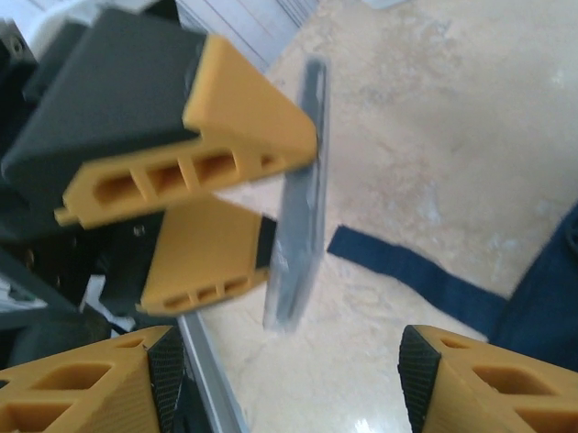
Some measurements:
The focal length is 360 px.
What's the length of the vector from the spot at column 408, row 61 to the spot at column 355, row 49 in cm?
About 8 cm, straight-line.
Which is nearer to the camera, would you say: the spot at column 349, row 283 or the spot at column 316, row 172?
It's the spot at column 316, row 172.
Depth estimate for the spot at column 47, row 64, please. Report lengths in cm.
That's 9 cm.
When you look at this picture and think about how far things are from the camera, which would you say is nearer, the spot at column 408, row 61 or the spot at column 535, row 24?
Going with the spot at column 535, row 24.
